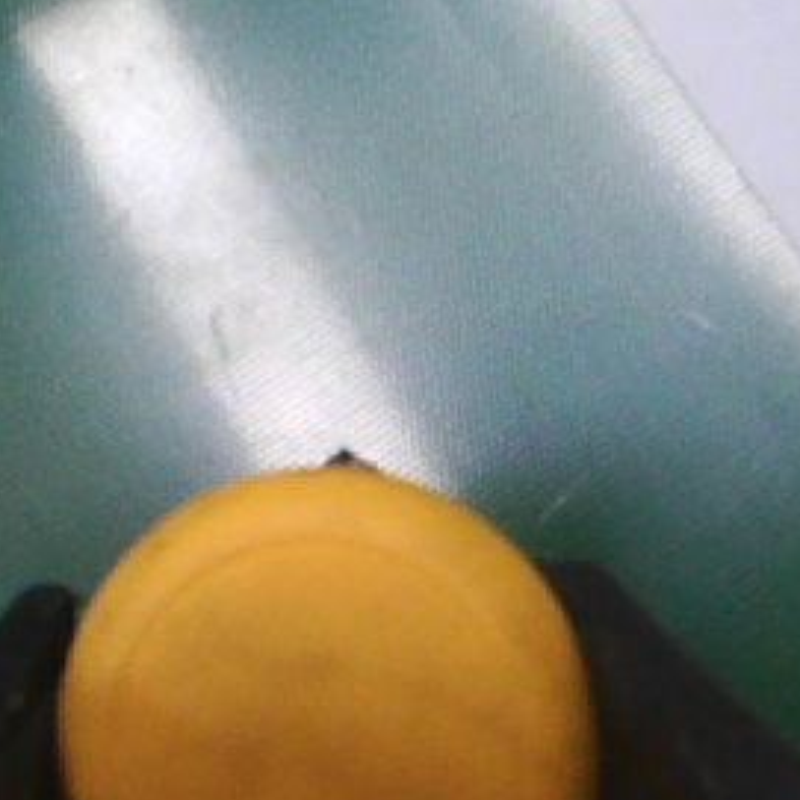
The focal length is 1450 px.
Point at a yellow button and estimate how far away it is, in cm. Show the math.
Location: (329, 724)
Endpoints: (69, 782), (591, 724)
Apparent size = √((591 - 69)² + (782 - 724)²) = 525 px
Real size ≈ 3.5 cm
Depth = focal length × real size / apparent size = 1450 × 3.5 / 525 = 9.7 cm
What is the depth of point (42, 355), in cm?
18.4
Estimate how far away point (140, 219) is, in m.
0.186
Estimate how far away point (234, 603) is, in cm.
9.7
